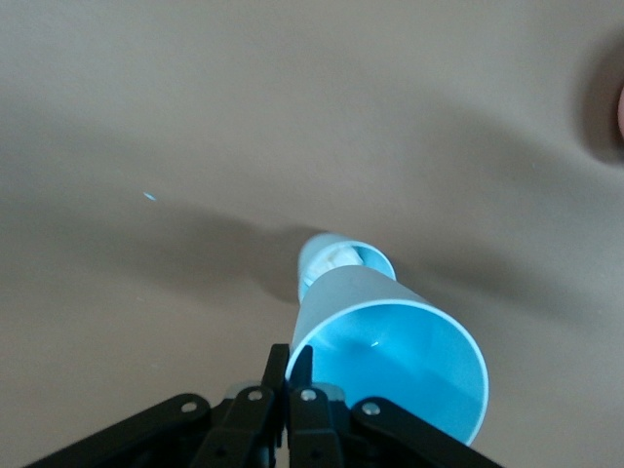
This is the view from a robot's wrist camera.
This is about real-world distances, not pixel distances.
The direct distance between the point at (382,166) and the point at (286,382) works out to 27 centimeters.
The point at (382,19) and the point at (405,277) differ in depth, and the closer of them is the point at (382,19).
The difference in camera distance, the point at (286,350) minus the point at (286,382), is 2 centimeters.
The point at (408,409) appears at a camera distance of 17 centimeters.
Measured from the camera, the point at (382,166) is 36 centimeters away.
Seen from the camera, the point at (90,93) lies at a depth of 30 centimeters.
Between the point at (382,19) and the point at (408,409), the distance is 31 centimeters.
